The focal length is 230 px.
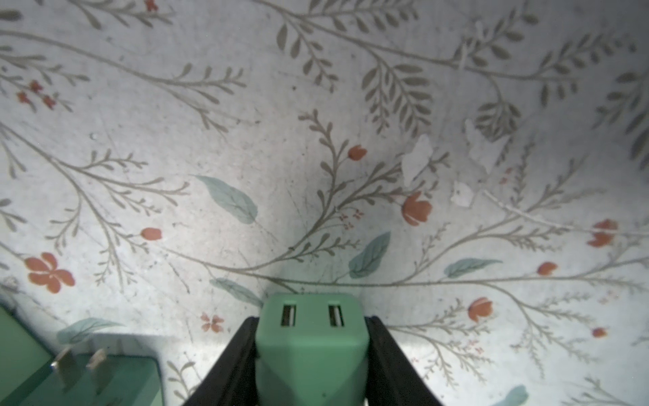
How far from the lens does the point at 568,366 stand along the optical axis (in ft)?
0.377

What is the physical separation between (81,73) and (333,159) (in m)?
0.091

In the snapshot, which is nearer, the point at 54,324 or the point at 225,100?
the point at 225,100

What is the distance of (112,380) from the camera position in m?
0.095

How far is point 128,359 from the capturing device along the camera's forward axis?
0.340 feet

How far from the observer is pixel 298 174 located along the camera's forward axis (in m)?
0.088

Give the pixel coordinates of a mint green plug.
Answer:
(311, 351)

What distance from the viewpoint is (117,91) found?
7.9 cm

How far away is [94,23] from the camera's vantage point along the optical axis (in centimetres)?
7.4

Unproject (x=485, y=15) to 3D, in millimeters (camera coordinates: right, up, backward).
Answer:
(56, 58, -76)

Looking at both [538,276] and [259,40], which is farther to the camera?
[538,276]

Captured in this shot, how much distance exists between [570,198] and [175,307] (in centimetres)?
17.2

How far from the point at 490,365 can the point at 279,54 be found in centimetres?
16.3

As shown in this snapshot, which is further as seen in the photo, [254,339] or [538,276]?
[538,276]

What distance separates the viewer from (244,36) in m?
0.076

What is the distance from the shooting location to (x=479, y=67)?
0.262ft

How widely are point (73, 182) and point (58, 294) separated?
50 mm

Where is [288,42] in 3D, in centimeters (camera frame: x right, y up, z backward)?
(-1.0, 5.0, -7.7)
